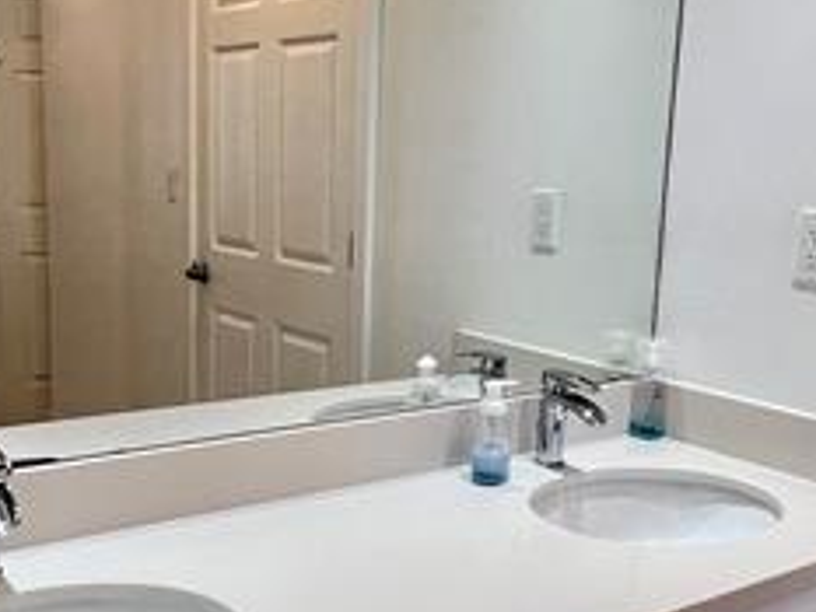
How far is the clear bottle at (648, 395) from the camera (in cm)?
193.8
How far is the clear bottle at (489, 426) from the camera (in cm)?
167.7
